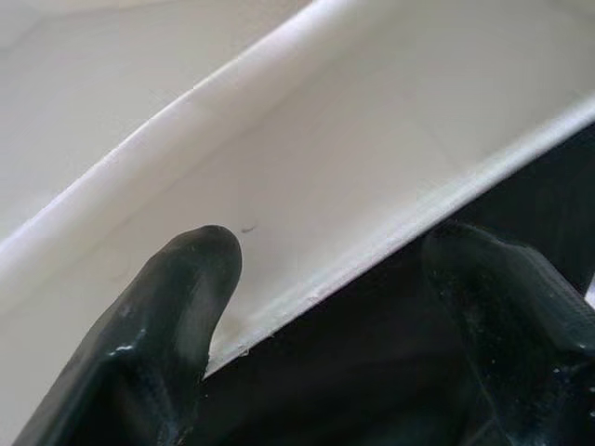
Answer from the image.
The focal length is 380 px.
**Question:** What distance is the surface at (529, 273) from the camera at?
**Answer:** ~0.066 m

**Question:** Answer this for the image: the surface at (183, 400) closer to the camera than the surface at (409, 181)? Reply YES or NO.
**Answer:** YES

**Question:** How far into the scene is the surface at (556, 288), counting from the camera?
**Answer:** ~0.063 m

**Question:** What depth would a depth sensor at the camera report for the surface at (439, 163)?
**Answer:** ~0.123 m

**Question:** How distant is the surface at (439, 163) from the surface at (409, 181)?
**Answer:** ~0.011 m

**Question:** Less than 0.16 m between the lens and the surface at (180, 302)? Reply YES or NO.
**Answer:** YES

